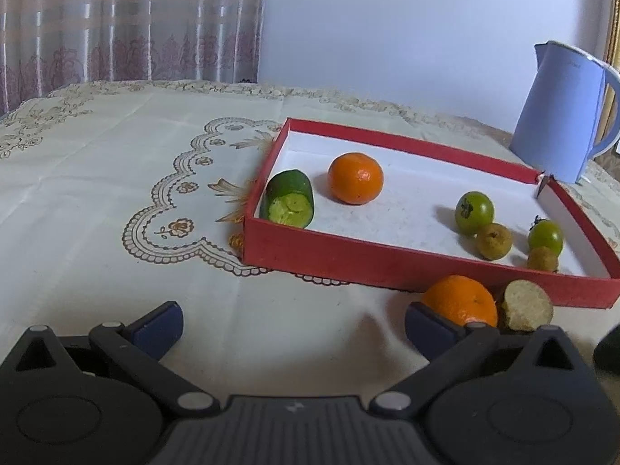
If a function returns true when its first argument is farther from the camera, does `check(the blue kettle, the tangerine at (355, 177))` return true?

yes

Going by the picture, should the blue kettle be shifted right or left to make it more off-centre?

right

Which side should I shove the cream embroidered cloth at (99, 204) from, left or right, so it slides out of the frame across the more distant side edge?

left

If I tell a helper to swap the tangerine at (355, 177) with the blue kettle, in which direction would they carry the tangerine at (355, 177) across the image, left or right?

right

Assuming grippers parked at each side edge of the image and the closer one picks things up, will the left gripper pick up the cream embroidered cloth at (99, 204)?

yes

